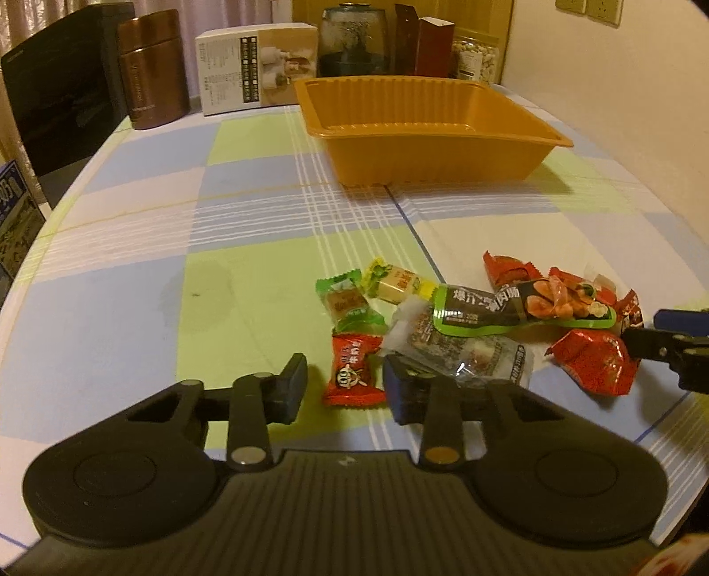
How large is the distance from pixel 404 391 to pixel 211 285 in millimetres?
161

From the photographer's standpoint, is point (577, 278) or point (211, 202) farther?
point (211, 202)

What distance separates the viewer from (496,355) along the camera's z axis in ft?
0.521

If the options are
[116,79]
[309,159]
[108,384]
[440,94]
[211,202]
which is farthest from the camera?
[116,79]

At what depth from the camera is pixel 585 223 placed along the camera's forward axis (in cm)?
27.9

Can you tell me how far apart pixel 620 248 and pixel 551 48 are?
52.5 cm

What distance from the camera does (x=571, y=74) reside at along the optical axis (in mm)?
449

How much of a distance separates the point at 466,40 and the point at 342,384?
657 mm

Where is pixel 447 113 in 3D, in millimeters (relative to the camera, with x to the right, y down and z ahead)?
(144, -238, 415)

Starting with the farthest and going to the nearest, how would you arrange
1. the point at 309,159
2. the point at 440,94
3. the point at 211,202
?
1. the point at 440,94
2. the point at 309,159
3. the point at 211,202

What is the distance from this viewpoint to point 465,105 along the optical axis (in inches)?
16.11

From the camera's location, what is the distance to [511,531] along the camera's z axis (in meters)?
0.037

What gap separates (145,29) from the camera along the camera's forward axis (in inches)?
12.41

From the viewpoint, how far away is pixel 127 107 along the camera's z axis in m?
0.400

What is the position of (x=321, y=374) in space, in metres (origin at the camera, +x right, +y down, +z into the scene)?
(-0.013, 0.051, 0.173)

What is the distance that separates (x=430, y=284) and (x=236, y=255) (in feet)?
0.455

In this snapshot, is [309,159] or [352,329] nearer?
[352,329]

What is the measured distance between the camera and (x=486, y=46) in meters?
0.484

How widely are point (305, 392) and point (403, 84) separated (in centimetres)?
40.0

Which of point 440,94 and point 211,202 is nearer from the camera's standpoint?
point 211,202

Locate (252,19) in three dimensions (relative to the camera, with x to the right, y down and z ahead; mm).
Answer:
(-384, -1070, 1009)

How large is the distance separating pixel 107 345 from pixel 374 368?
17.3 centimetres

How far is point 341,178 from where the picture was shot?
290mm
